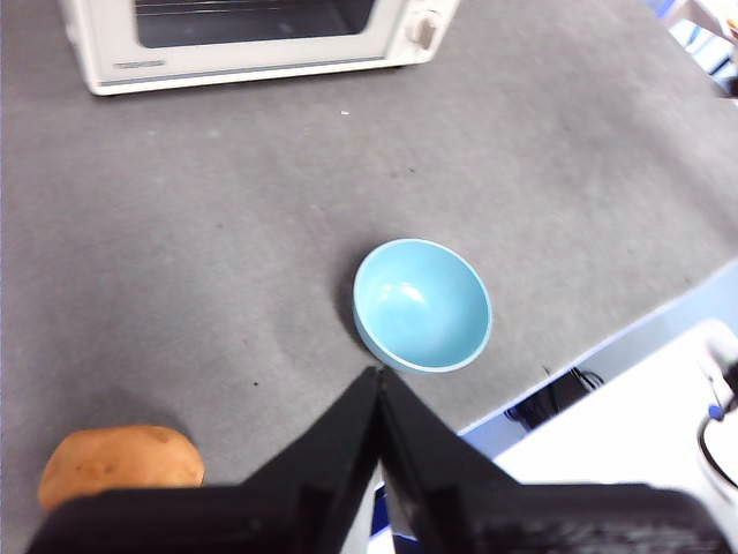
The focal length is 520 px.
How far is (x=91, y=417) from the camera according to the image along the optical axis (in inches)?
14.49

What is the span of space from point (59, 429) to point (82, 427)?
0.014m

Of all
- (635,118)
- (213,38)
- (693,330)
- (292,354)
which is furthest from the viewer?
(635,118)

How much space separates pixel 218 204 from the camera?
47.4cm

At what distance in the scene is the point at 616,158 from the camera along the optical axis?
675 millimetres

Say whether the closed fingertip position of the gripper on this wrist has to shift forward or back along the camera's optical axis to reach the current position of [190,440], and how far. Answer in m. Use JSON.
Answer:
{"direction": "forward", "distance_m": 0.257}

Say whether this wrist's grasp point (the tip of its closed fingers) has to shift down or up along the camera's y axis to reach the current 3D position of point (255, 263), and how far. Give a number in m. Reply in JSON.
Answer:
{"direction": "up", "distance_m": 0.042}

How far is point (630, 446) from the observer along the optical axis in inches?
19.36

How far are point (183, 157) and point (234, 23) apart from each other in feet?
0.413

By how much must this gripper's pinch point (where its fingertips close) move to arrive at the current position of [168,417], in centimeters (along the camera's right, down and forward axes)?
(-15.3, 7.2, 25.9)

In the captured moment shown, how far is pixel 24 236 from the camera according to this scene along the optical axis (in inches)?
16.15

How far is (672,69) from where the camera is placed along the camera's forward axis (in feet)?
2.684

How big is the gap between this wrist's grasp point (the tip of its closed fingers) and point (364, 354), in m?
0.331

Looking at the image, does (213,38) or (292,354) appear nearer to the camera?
(292,354)

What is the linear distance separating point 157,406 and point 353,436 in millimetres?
335

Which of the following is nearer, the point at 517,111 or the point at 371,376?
the point at 371,376

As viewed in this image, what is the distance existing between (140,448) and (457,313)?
279mm

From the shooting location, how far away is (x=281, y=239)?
0.477 m

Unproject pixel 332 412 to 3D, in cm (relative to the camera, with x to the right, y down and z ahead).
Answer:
(-0.9, 2.7, 10.3)

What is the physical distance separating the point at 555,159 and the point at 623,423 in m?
0.314

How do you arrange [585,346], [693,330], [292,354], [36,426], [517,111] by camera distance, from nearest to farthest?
[36,426], [292,354], [585,346], [693,330], [517,111]

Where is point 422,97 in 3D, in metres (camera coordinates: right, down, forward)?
(0.053, -0.212, 0.618)

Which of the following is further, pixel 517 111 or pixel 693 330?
pixel 517 111

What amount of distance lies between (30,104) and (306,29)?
0.254m

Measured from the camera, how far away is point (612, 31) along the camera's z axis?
81.6cm

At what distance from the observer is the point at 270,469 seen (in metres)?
0.084

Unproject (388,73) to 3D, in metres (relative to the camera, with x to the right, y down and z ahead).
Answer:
(0.012, -0.241, 0.618)
